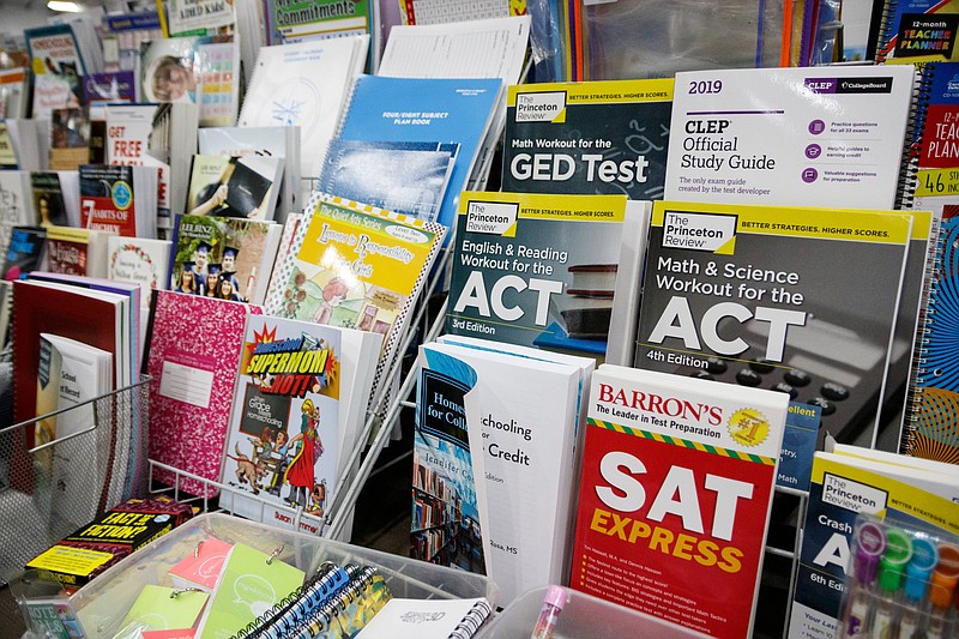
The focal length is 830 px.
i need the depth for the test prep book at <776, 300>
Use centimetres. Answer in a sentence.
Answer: From the lens, the test prep book at <776, 300> is about 74.6 cm away.
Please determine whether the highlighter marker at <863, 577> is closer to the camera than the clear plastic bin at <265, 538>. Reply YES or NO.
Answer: YES
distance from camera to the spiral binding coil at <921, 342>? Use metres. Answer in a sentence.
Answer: Measured from the camera, the spiral binding coil at <921, 342> is 0.735 m away.
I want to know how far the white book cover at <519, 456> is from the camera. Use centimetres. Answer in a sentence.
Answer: From the viewpoint of this photo, the white book cover at <519, 456> is 74.3 cm away.
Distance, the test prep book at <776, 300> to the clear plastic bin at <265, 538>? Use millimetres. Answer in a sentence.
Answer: A straight line from the test prep book at <776, 300> to the clear plastic bin at <265, 538> would be 528 mm long.
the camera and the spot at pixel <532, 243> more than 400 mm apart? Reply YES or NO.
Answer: YES
